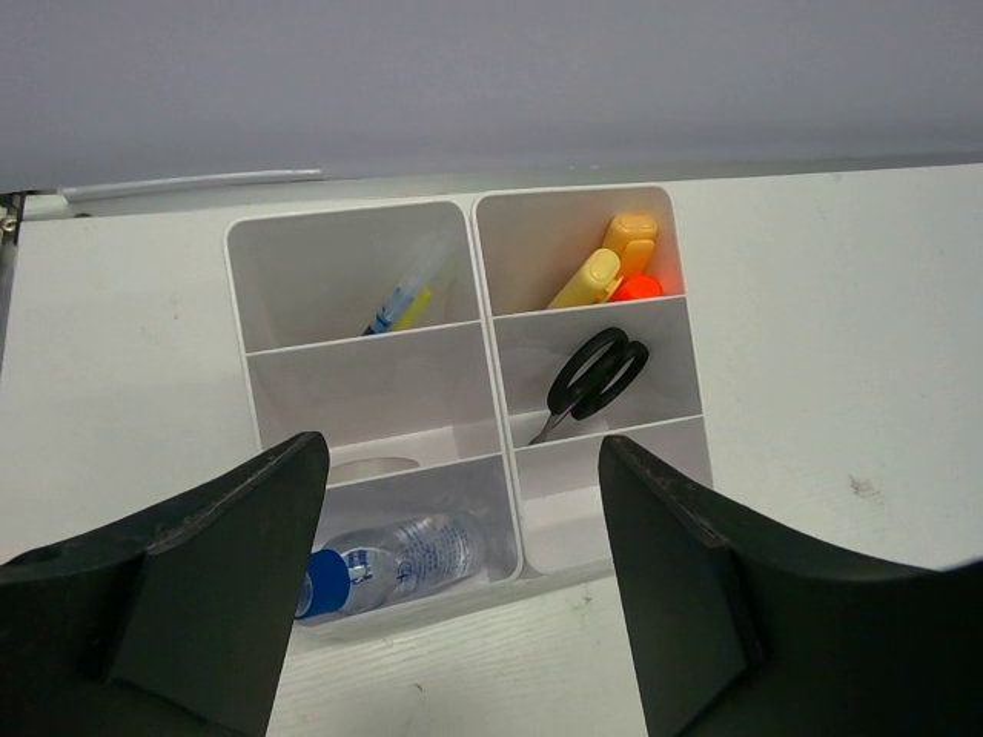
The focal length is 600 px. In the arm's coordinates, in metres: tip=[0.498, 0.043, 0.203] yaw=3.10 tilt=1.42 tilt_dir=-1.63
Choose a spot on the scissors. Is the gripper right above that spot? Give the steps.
Scissors: at (575, 395)
Where the gripper would land: (427, 564)
Offset right in the picture ≈ 0.065 m
Offset up in the picture ≈ 0.078 m
Picture right, in the arm's axes = (cos(yaw), sin(yaw)) = (cos(3.10), sin(3.10)) = (-0.999, 0.042)
Picture up, in the arm's axes = (-sin(yaw), cos(yaw)) = (-0.042, -0.999)
Move = offset right × picture right + offset up × picture up = 0.065 × (-0.999, 0.042) + 0.078 × (-0.042, -0.999) = (-0.068, -0.075) m
Target = tip + move = (0.498, 0.043) + (-0.068, -0.075) = (0.430, -0.032) m
Length of the move = √((-0.068)² + (-0.075)²) = 0.101 m
Lined up (within 0.02 m)? 0.101 ≥ 0.02, so no
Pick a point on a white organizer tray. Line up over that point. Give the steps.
White organizer tray: at (446, 395)
Where the gripper would land: (427, 564)
Offset right in the picture ≈ 0.005 m
Offset up in the picture ≈ 0.079 m
Picture right, in the arm's axes = (cos(yaw), sin(yaw)) = (cos(3.10), sin(3.10)) = (-0.999, 0.042)
Picture up, in the arm's axes = (-sin(yaw), cos(yaw)) = (-0.042, -0.999)
Move = offset right × picture right + offset up × picture up = 0.005 × (-0.999, 0.042) + 0.079 × (-0.042, -0.999) = (-0.008, -0.079) m
Target = tip + move = (0.498, 0.043) + (-0.008, -0.079) = (0.490, -0.036) m
Length of the move = √((-0.008)² + (-0.079)²) = 0.079 m
Lined up to begin with (within 0.02 m)? 0.079 ≥ 0.02, so no
